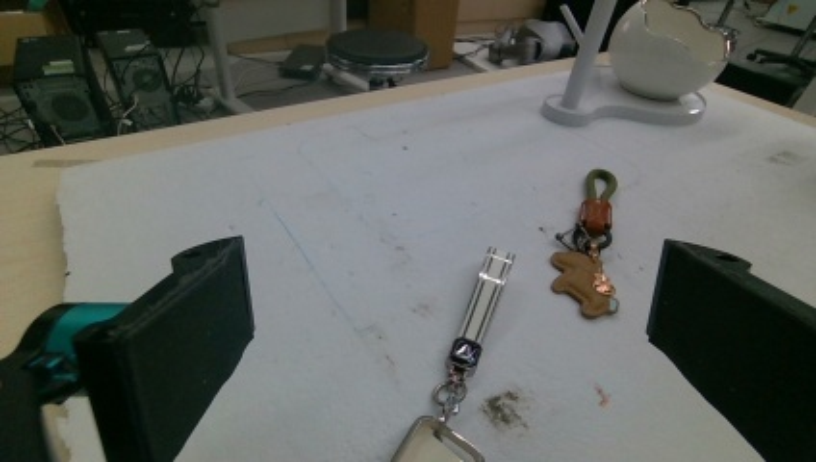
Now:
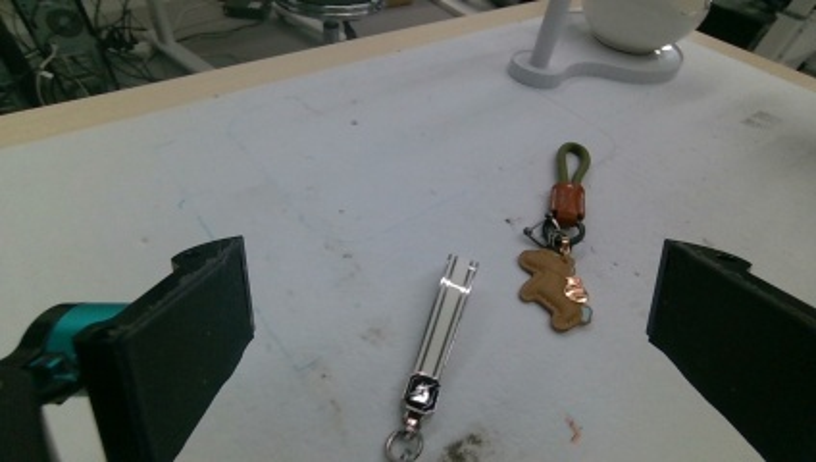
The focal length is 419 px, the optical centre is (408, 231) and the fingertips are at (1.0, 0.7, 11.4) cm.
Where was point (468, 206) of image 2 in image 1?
[505, 216]
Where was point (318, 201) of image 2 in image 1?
[375, 205]
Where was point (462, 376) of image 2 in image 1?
[500, 346]
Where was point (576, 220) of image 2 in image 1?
[603, 229]
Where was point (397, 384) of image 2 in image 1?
[443, 347]
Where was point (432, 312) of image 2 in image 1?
[473, 293]
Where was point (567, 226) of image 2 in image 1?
[595, 234]
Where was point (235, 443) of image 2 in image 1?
[306, 382]
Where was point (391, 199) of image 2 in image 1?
[437, 207]
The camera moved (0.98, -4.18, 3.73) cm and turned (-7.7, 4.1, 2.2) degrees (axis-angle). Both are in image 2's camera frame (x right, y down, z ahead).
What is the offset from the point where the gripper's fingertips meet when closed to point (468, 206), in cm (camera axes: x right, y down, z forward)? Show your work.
Match in image 1: (505, 216)
Lens distortion: small
With the camera's turn undone = (505, 216) rotated by (7.7, -4.1, -2.2) degrees = (473, 156)
Shift in y = 156 - 206 = -50 px
Pixels from centre = 156 - 231 = -75 px
Depth = (focal length * move down - pixels from centre * move ahead) / shift = (419 * (-4.18) - (-75) * 3.73) / (-50) = (-1751.42 - (-279.75)) / (-50) = -1471.67 / (-50) = 29.4 cm
Right of the camera = (x - centre x) * depth / focal length = (468 - 408) * 29.4 / 419 = 4.2 cm
Down from the camera = (y - centre y) * depth / focal length = (206 - 231) * 29.4 / 419 = -1.8 cm
From the fingertips = (right, down, depth) - fingertips = (4.2, -1.8, 29.4) - (1.0, 0.7, 11.4) = (3.2, -2.5, 18.0) cm
If I closed now, would that point be between the fingertips? no
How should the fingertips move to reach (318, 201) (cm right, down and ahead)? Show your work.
Match in image 1: (375, 205)
Lens distortion: small
With the camera's turn undone = (375, 205) rotated by (7.7, -4.1, -2.2) degrees = (342, 149)
Shift in y = 149 - 201 = -52 px
Pixels from centre = 149 - 231 = -82 px
Depth = (focal length * move down - pixels from centre * move ahead) / shift = (419 * (-4.18) - (-82) * 3.73) / (-52) = (-1751.42 - (-305.86)) / (-52) = -1445.56 / (-52) = 27.8 cm
Right of the camera = (x - centre x) * depth / focal length = (318 - 408) * 27.8 / 419 = -6.0 cm
Down from the camera = (y - centre y) * depth / focal length = (201 - 231) * 27.8 / 419 = -2.0 cm
From the fingertips = (right, down, depth) - fingertips = (-6.0, -2.0, 27.8) - (1.0, 0.7, 11.4) = (-7.0, -2.7, 16.4) cm
If I closed now, would that point be between the fingertips? no
